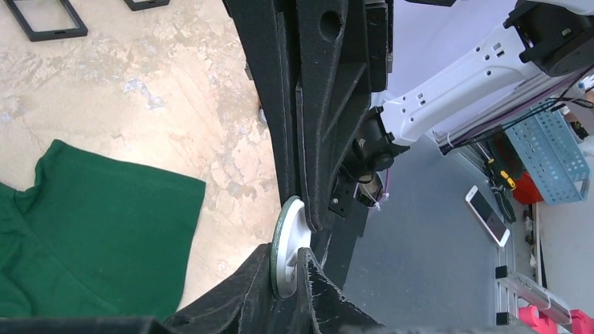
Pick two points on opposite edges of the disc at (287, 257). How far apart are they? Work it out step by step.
Actual span ≈ 3.9 cm
Edge pixels: (279, 298), (299, 199)
Span in the image = √((299 − 279)² + (298 − 199)²) = 101 px
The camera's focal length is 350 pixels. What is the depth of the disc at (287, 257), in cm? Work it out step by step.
Distance from the camera = focal length × actual span / span in the image = 350 × 3.9 / 101 = 13.5 cm
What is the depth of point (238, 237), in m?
0.492
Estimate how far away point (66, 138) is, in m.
0.416
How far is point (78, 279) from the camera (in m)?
0.368
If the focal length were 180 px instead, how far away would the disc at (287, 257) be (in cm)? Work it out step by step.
Distance from the camera = focal length × actual span / span in the image = 180 × 3.9 / 101 = 7.0 cm
